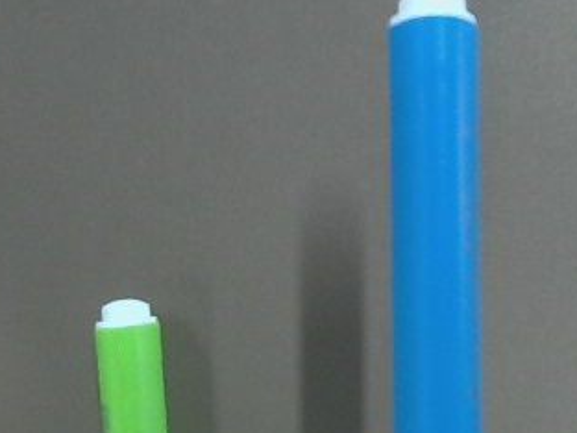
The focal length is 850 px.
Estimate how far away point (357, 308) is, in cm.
21.1
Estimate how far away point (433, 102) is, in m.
0.126
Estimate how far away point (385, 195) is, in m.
0.213
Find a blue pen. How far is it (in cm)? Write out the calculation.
Pixel: (433, 315)
Endpoints: (393, 327), (480, 326)
Size in pixels = sqrt((480 - 393)^2 + (327 - 326)^2) = 87 px
True size: about 1.3 cm
Depth = focal length * true size / size in pixels = 850 * 1.3 / 87 = 12.7 cm
